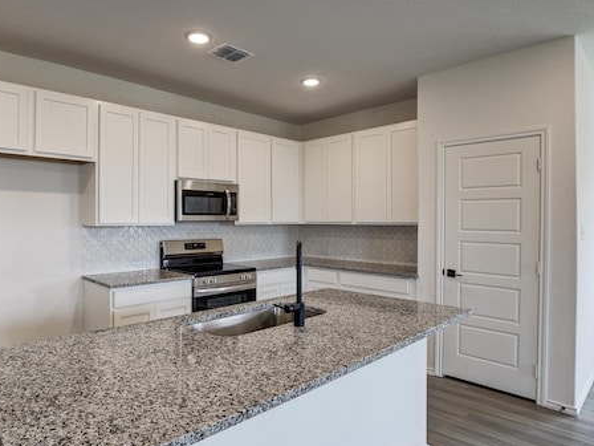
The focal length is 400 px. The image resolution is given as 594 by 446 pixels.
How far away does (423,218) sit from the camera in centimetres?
382

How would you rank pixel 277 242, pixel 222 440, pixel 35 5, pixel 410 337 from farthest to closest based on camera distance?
pixel 277 242 > pixel 35 5 > pixel 410 337 > pixel 222 440

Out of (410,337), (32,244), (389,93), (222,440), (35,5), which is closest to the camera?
(222,440)

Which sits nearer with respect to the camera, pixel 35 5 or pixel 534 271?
pixel 35 5

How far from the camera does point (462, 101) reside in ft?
11.7

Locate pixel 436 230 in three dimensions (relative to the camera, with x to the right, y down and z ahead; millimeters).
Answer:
(1212, 61, 3716)

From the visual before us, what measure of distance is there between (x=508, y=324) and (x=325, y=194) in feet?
7.37

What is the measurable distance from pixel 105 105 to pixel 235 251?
2170 millimetres

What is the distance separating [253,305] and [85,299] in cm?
197

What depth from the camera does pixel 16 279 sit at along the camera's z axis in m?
3.07

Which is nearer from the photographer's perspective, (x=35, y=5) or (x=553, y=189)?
(x=35, y=5)

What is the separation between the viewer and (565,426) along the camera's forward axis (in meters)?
2.94

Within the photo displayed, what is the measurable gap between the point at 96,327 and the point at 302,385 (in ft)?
8.36

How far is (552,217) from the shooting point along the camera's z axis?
3178mm

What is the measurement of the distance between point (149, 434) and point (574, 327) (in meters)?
3.19

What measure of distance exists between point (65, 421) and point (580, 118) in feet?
12.2

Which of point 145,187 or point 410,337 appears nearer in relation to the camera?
point 410,337

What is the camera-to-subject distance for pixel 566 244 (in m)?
3.13

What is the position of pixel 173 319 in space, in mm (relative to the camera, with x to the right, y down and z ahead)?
(-624, 480, 1976)

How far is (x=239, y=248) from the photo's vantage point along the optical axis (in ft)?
15.6

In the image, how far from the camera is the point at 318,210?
4894mm

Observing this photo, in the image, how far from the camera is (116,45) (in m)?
2.92

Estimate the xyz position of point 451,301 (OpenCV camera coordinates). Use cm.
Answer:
(130, 67, 364)
